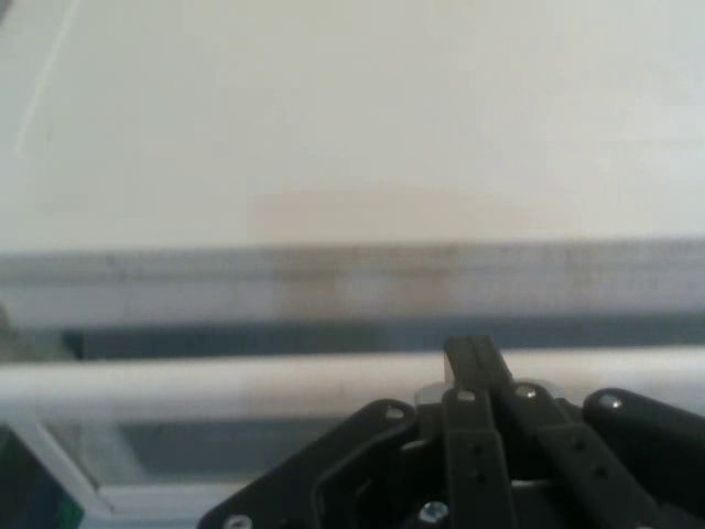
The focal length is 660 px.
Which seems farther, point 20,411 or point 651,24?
point 651,24

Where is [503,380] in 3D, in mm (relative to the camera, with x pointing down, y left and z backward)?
(26, -33, -147)

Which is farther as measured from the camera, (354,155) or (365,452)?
(354,155)

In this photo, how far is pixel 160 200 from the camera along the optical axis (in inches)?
11.12

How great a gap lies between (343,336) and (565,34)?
0.204 metres

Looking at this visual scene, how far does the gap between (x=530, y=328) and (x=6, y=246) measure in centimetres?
22.3

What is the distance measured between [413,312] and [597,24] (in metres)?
0.198

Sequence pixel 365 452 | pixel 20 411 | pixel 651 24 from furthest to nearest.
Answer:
pixel 651 24, pixel 20 411, pixel 365 452

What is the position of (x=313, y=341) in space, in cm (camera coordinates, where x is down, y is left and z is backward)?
(3.5, 1.8, -30.3)

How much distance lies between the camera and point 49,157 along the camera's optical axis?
0.984ft

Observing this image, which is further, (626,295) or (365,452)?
(626,295)

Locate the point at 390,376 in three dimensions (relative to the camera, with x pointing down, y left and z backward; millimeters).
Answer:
(42, -14, -247)

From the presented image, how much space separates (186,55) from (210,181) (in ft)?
0.318

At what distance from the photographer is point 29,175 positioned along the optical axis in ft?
0.959

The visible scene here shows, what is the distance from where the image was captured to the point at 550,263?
27.6 cm

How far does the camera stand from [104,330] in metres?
0.293

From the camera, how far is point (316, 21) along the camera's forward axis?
37.0 centimetres

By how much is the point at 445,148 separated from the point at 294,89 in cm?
8.4

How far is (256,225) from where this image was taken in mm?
273

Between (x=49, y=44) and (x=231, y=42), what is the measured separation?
9.7 cm

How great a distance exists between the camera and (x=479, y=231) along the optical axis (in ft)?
0.887

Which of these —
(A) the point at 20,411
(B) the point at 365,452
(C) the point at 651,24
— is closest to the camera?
(B) the point at 365,452

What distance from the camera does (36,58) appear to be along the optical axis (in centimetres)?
34.8
